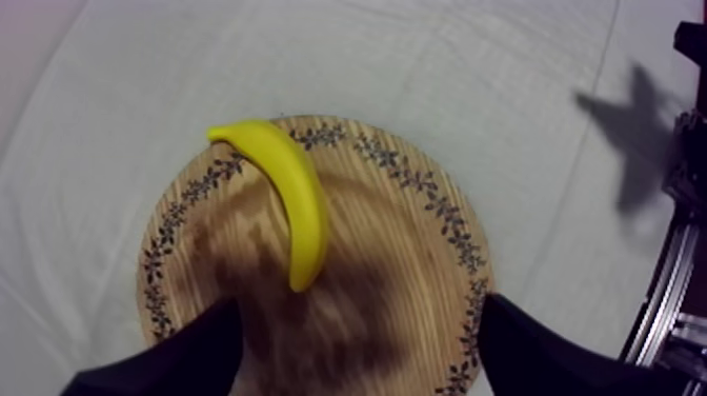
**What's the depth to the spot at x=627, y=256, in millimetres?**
339 millimetres

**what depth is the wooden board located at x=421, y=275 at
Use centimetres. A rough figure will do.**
34 centimetres

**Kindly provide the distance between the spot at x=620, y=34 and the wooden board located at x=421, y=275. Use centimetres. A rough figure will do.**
35 centimetres

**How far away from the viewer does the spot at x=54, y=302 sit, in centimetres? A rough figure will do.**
36 centimetres

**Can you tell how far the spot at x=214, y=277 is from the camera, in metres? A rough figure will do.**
0.34 metres

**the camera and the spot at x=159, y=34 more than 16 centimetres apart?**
Yes

